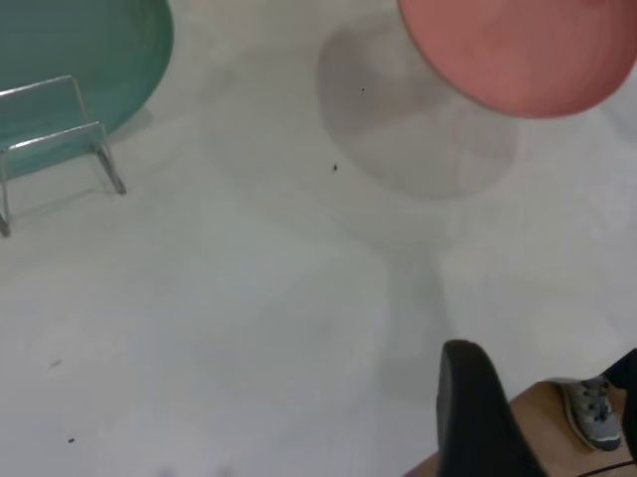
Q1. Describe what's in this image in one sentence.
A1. A pale tabletop seen from above with a green round dish and a metal wire rack at left, a pink round dish at top right, and a dark gripper finger and someone's shoe near the bottom right.

Q2. Depth of the spot at <315, 149> from the viewer? No need to be exact.
A2. About 0.53 m from the camera.

Q3. the depth at the rack located at <108, 169>? No need to be exact.
A3. Its depth is about 0.46 m.

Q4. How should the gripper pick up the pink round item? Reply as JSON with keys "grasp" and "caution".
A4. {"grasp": "pinch it by the rim with one finger on each face", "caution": "use gentle force and keep it from slipping, it may be breakable"}

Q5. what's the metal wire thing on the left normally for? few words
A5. Holding plates or similar items upright

